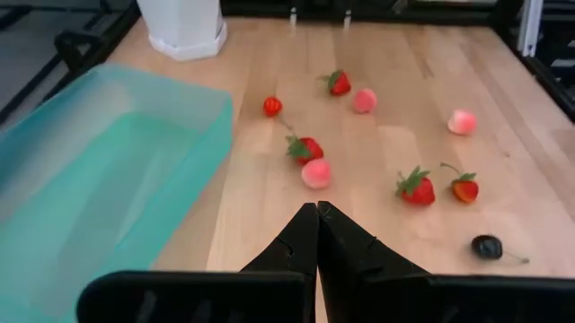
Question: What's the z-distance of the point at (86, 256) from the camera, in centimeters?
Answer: The depth is 27 centimeters.

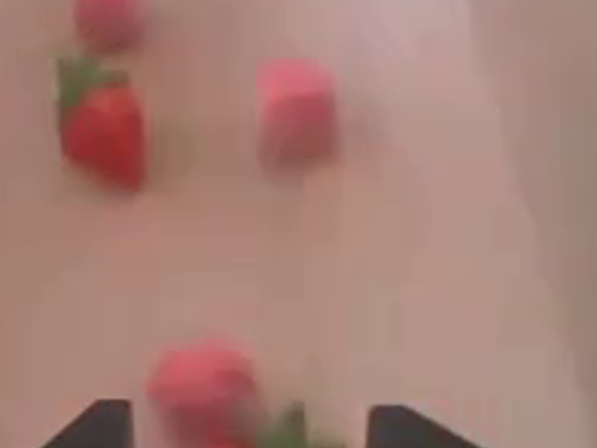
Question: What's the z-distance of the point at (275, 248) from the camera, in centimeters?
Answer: The depth is 32 centimeters.

